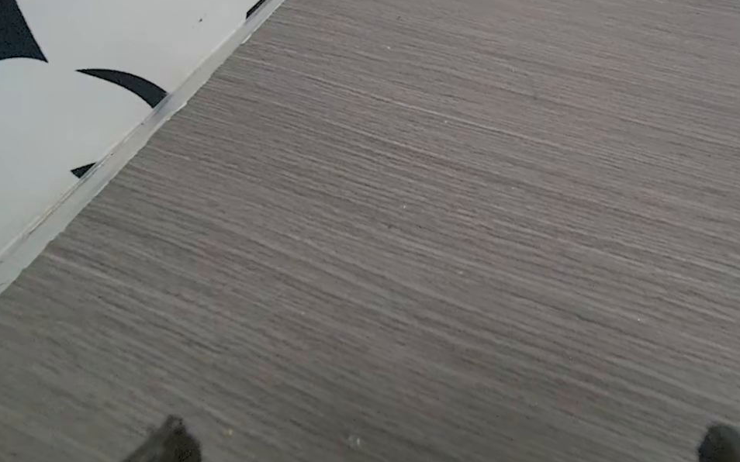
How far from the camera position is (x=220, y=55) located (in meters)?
0.372

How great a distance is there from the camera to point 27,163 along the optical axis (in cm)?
28.9

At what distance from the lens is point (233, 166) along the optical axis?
0.247 metres

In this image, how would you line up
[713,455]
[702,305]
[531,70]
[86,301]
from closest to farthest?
[713,455], [702,305], [86,301], [531,70]

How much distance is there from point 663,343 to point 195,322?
0.551 ft

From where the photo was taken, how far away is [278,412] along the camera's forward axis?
7.14 inches

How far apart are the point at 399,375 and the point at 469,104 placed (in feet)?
0.447

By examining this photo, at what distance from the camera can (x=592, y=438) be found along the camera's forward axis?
164 millimetres

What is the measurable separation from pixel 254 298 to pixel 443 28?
7.29 inches

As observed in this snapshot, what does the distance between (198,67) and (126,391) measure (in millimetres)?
236

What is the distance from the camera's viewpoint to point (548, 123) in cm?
24.4

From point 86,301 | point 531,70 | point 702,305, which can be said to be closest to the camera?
point 702,305

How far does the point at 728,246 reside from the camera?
196 millimetres

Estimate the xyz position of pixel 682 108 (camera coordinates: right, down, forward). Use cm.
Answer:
(16.0, -5.8, 24.3)

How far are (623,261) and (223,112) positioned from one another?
19.8cm

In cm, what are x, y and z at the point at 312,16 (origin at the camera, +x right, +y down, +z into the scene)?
(-3.4, -12.3, 31.1)

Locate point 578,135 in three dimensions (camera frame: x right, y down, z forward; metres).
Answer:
(0.102, -0.044, 0.239)

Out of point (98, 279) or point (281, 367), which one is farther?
point (98, 279)

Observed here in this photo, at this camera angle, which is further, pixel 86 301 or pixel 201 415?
pixel 86 301

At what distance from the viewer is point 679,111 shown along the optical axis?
242mm

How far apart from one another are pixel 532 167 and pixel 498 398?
0.101 m

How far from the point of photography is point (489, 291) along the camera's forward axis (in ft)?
0.647
